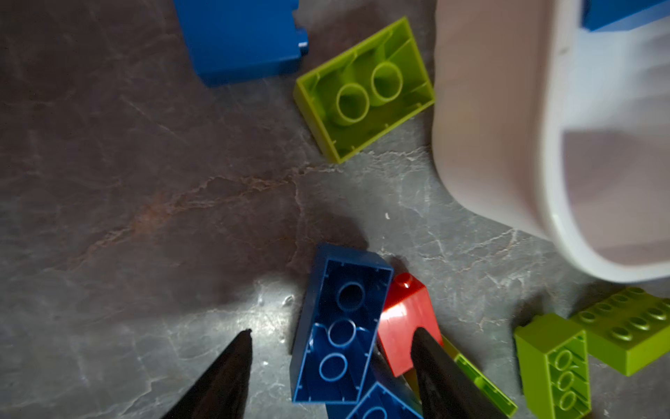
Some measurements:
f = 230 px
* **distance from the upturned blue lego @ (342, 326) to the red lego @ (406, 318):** 4 centimetres
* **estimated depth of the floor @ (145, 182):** 10 centimetres
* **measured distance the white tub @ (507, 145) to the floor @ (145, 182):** 13 centimetres
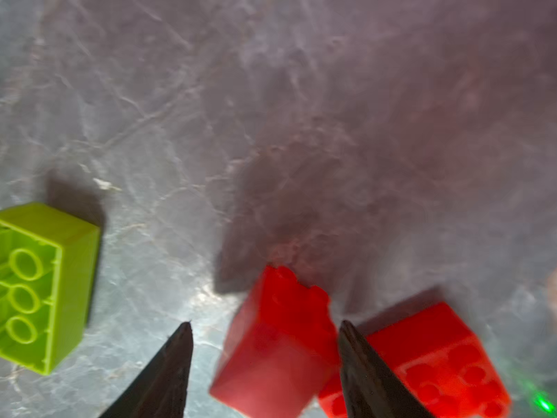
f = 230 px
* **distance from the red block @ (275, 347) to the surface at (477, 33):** 12 centimetres
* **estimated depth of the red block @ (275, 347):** 8 centimetres
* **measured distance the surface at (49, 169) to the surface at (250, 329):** 11 centimetres
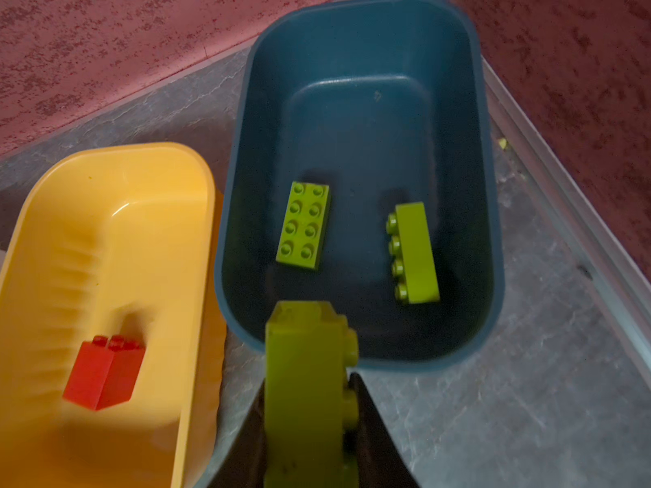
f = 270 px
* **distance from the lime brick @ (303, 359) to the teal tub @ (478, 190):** 15 centimetres
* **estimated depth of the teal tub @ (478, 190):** 17 centimetres
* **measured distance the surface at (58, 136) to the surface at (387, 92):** 38 centimetres
